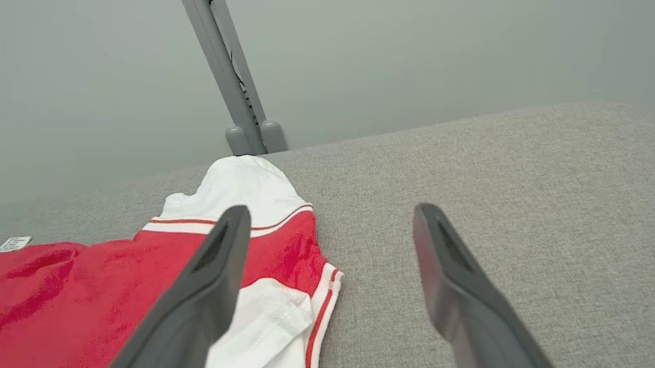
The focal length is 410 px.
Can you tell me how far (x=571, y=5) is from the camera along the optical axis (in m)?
0.62

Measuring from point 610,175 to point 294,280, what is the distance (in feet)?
0.86

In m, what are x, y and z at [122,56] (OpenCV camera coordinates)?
(-0.350, -0.217, 0.681)

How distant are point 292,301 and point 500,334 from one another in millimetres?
191

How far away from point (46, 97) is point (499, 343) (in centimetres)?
87.5

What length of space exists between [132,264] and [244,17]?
469 mm

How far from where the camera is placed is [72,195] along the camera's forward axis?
474 mm

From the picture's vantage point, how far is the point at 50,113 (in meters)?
0.75

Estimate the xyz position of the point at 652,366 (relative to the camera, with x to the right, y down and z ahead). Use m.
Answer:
(0.167, 0.094, 0.204)

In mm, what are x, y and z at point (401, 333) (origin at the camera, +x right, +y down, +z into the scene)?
(44, 90, 242)

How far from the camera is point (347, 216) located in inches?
13.09

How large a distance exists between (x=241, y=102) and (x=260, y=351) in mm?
590

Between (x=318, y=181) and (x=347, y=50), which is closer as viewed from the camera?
(x=318, y=181)

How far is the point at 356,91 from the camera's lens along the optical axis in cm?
71.9

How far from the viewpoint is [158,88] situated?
0.72 m

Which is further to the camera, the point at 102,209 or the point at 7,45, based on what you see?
the point at 7,45

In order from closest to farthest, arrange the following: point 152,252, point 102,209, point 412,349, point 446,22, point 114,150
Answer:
1. point 412,349
2. point 152,252
3. point 102,209
4. point 446,22
5. point 114,150

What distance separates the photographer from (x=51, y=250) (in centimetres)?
34.2

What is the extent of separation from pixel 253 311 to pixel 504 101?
2.099 feet

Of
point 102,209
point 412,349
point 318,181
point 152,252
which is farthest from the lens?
point 102,209

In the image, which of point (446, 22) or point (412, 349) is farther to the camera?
point (446, 22)

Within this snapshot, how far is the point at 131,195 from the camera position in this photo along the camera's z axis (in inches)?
17.22

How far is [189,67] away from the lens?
695 mm
